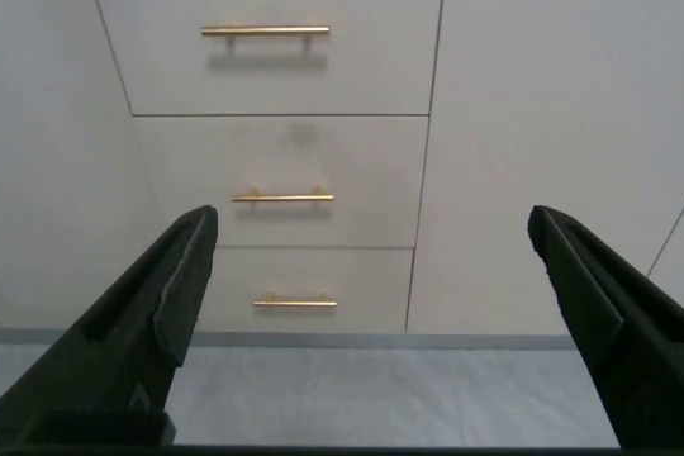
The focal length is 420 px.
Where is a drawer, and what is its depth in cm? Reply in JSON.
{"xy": [356, 70], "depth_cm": 52.9}
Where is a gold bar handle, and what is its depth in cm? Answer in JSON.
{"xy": [213, 31], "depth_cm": 49.5}
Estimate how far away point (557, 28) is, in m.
0.489
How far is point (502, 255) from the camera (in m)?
0.705
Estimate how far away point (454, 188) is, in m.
0.628
